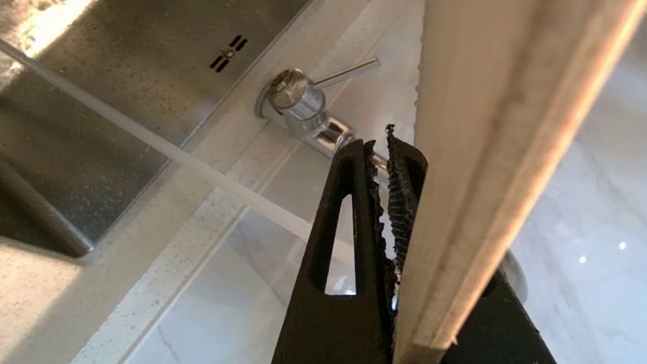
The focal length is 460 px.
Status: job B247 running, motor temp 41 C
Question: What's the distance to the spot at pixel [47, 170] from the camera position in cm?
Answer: 45.9

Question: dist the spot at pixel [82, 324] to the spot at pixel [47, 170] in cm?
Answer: 15.7

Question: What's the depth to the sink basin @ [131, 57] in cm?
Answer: 49.3

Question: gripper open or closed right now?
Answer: It's nearly closed, with just a narrow gap between the black fingers.

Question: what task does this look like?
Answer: Some job around a sink, exact task unclear

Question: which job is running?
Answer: B247

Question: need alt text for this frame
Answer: A wrist camera view of black gripper fingers and a long beige panel beside a metal sink with a chrome faucet.

